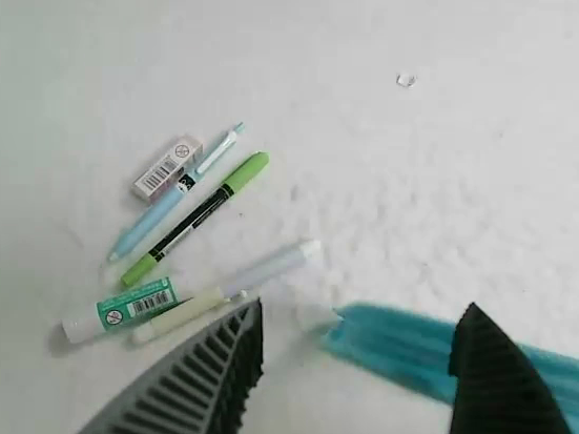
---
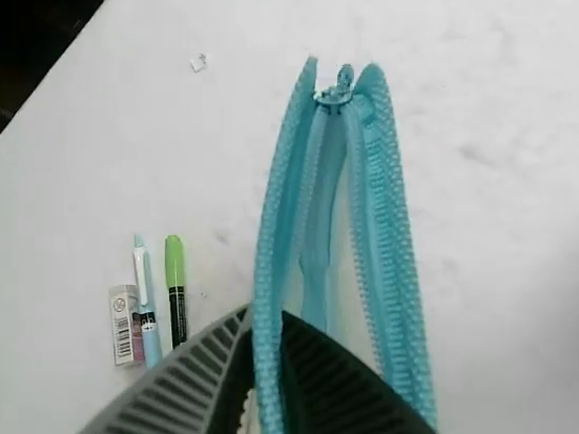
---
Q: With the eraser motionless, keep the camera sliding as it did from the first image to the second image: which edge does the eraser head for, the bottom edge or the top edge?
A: the bottom edge
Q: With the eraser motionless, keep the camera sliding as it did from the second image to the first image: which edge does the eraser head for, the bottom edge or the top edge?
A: the top edge
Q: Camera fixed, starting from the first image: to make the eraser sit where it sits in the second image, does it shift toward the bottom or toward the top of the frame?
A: toward the bottom
